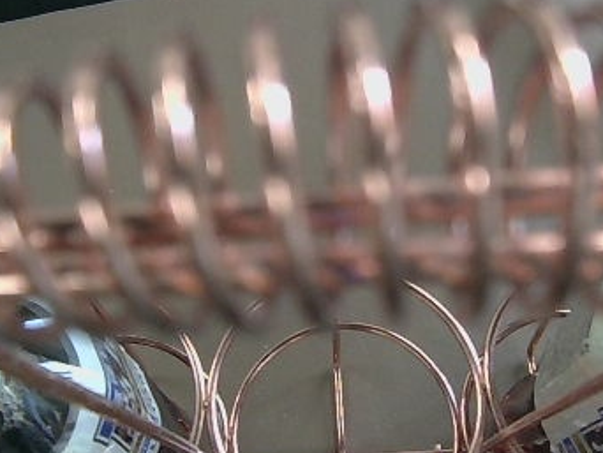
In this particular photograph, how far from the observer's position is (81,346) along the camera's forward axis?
19.6 centimetres

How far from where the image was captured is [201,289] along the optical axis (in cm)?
9.6

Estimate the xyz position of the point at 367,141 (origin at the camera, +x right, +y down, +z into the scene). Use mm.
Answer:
(9, -12, 113)

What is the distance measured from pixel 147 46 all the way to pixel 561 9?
0.229 meters

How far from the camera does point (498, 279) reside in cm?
9.6

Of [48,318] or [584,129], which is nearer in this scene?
[584,129]

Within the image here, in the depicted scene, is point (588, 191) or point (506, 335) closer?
point (588, 191)

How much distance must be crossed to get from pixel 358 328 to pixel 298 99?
0.135 meters

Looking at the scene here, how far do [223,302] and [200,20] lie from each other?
1.293ft

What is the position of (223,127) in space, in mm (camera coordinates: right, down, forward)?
(-40, -50, 416)

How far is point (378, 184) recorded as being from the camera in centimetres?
9.5

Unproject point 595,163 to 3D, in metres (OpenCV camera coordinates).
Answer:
(0.035, -0.007, 0.095)

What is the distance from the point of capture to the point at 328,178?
41.6cm

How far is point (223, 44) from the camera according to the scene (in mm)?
458

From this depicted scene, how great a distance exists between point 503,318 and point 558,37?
0.925 feet

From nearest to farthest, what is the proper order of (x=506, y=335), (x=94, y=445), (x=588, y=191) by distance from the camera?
(x=588, y=191)
(x=94, y=445)
(x=506, y=335)

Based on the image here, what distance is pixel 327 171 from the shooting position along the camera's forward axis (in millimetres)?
417

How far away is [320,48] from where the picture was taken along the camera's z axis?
1.493 feet

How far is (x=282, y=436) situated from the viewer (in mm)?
361

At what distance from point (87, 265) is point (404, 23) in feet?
1.295

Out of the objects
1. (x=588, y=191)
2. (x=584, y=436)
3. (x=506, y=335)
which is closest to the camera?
(x=588, y=191)

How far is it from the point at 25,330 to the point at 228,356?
21.2cm

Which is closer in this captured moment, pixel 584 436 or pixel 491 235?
pixel 491 235
